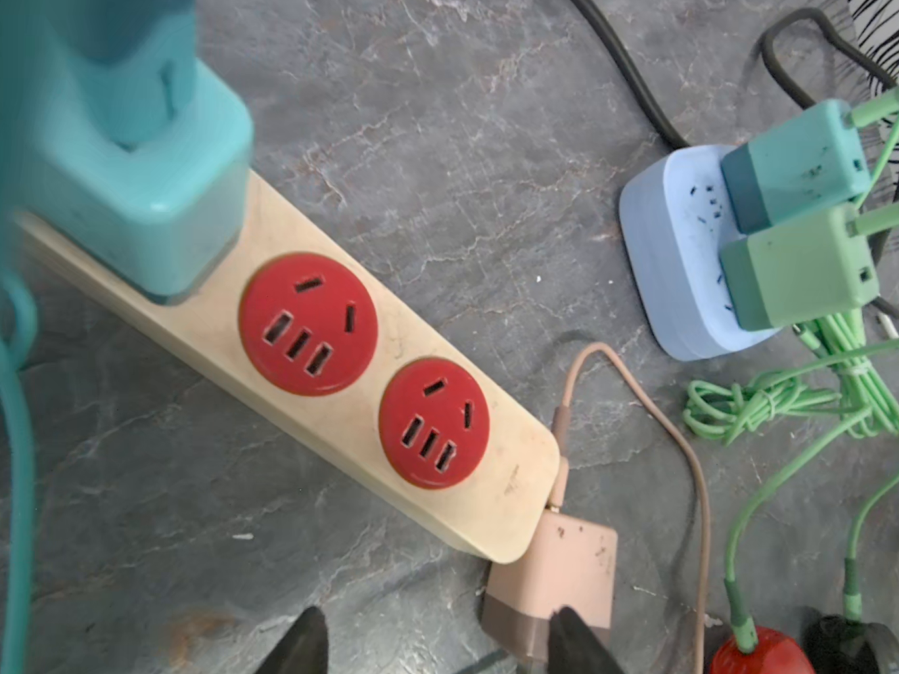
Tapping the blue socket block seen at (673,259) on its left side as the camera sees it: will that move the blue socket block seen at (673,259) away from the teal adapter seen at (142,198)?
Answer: yes
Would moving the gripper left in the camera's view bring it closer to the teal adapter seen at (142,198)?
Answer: yes
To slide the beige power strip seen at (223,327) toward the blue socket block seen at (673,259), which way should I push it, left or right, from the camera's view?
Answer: right
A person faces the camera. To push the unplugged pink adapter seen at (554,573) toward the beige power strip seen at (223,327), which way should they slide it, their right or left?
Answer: right
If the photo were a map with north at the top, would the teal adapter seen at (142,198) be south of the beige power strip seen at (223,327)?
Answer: no
